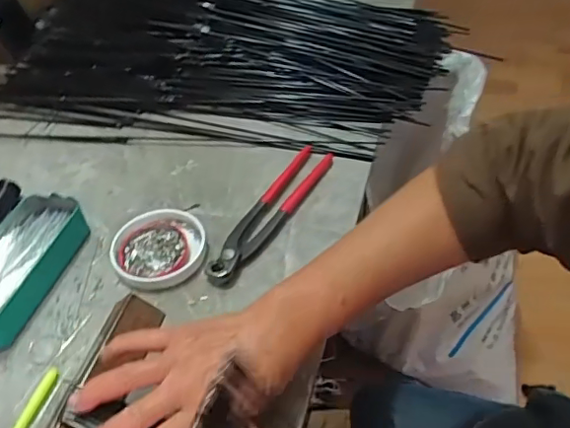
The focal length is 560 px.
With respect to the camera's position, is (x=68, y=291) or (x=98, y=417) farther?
(x=68, y=291)

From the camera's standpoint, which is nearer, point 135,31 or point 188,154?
point 188,154

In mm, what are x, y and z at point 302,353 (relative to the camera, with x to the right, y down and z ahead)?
(12, 99, 396)

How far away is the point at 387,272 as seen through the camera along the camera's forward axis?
0.40 m

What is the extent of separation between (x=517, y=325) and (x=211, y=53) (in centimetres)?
97.6

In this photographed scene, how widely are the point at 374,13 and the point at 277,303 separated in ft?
1.72

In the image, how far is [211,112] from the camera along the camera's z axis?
70.6 centimetres

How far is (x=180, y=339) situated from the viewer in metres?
0.40

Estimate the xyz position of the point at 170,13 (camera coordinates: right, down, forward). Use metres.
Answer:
(-0.157, -0.274, 0.760)

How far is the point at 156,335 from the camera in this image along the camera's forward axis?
0.41m

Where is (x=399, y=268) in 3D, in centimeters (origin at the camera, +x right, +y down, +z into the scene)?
(8.4, 4.0, 40.5)

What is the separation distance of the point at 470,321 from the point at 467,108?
1.931 feet

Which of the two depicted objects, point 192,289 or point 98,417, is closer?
point 98,417

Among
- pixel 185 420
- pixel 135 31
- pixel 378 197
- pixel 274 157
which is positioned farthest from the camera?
pixel 378 197

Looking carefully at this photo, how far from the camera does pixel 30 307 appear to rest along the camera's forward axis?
0.51 m

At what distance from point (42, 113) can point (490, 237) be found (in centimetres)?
58.8

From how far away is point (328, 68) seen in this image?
0.71m

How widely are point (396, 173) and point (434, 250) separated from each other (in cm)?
55.6

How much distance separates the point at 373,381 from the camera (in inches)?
48.87

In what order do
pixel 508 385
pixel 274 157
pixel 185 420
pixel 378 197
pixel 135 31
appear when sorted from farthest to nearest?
pixel 508 385, pixel 378 197, pixel 135 31, pixel 274 157, pixel 185 420

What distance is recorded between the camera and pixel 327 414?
1202 mm

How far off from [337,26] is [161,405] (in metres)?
0.54

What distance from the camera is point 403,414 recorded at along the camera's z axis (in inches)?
26.51
